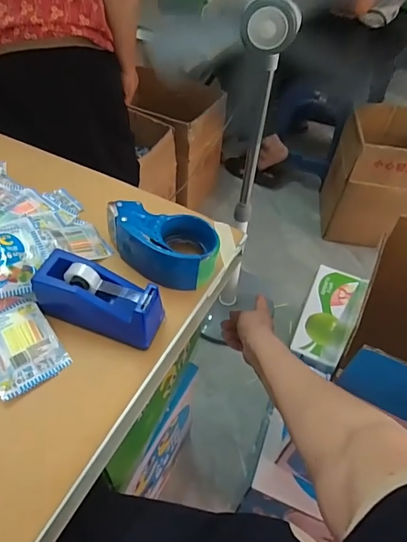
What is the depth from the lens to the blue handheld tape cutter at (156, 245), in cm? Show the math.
Opposite edges: (107, 225), (219, 252)
Physical span across the line of sight ~ 15.7 cm
Span in pixels = sqrt((219 - 107)**2 + (252 - 225)**2) = 115 px
Focal length ~ 420 px
Depth = focal length * physical span / span in pixels = 420 * 15.7 / 115 = 57.3 cm
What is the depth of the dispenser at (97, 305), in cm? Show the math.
Opposite edges: (34, 274), (161, 322)
Physical span across the line of sight ~ 16.5 cm
Span in pixels = sqrt((161 - 34)**2 + (322 - 274)**2) = 136 px
Depth = focal length * physical span / span in pixels = 420 * 16.5 / 136 = 51.0 cm
